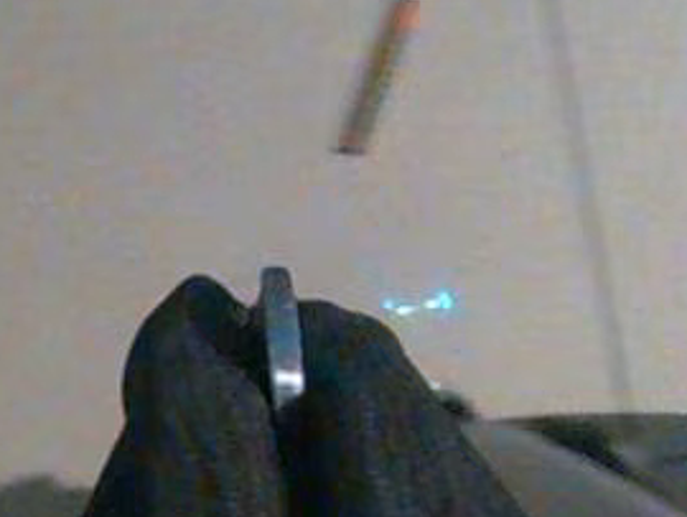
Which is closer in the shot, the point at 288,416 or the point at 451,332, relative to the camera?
the point at 288,416

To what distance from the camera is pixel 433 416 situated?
7.9cm

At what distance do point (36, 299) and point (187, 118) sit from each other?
13.7 centimetres

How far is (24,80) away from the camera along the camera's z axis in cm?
57.9

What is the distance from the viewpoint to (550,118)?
0.595m

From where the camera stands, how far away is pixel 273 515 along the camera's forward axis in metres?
0.069

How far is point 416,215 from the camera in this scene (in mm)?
590

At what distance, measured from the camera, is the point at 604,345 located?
1.956 ft

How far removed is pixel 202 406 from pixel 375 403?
0.042 ft

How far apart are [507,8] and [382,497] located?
1.819 feet

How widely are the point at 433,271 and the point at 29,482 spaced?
0.266 metres

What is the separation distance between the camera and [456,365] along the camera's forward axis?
59.1 cm

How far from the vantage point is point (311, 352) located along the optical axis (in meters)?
0.084

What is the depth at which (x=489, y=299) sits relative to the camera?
1.944 feet

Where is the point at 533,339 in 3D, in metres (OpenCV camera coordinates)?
(0.103, 0.046, 0.594)

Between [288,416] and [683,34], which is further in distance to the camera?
[683,34]

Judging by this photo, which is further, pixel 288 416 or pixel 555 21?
pixel 555 21

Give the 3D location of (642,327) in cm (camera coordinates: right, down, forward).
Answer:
(16.2, 3.9, 59.8)

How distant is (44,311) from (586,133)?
323 mm

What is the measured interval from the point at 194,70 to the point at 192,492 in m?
0.537

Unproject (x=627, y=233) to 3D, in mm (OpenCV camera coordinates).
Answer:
(154, -13, 597)
